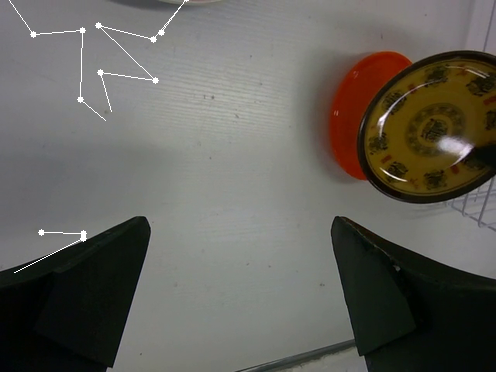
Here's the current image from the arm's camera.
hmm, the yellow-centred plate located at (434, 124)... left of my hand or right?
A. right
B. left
A. right

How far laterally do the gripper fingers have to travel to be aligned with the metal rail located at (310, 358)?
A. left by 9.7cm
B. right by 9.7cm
B. right by 9.7cm

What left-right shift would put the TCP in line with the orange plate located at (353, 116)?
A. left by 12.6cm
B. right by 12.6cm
B. right by 12.6cm

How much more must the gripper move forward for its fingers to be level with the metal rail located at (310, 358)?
0.9cm.

